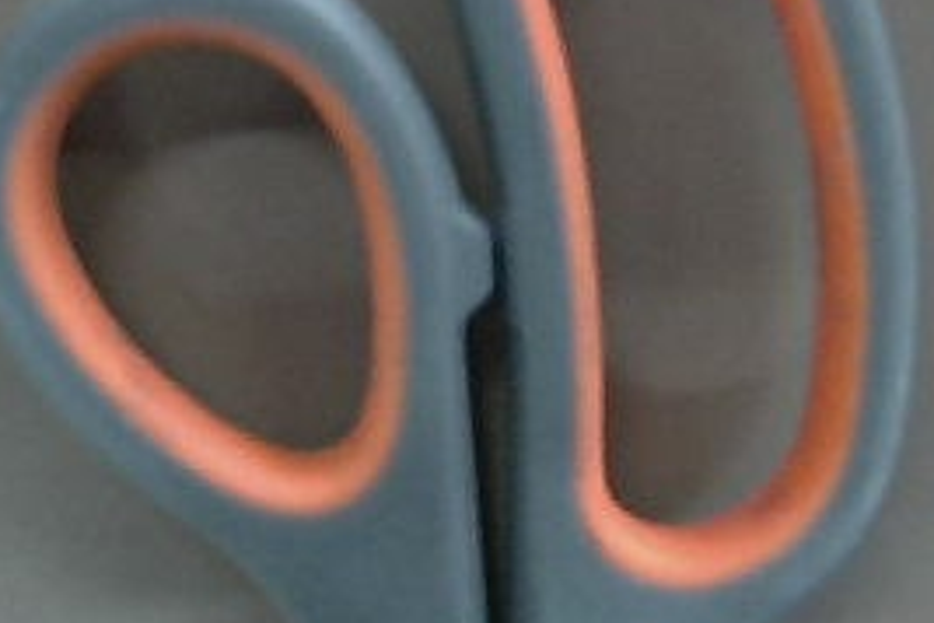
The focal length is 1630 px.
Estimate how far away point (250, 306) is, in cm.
14.6
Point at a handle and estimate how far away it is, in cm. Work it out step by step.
Position in the image: (631, 607)
Endpoints: (515, 367), (909, 339)
Span in the image = sqrt((909 - 515)^2 + (367 - 339)^2) = 395 px
Physical span ≈ 3.6 cm
Distance from the camera = focal length * physical span / span in the image = 1630 * 3.6 / 395 = 14.9 cm
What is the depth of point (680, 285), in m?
0.148
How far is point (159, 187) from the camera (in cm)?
14.4
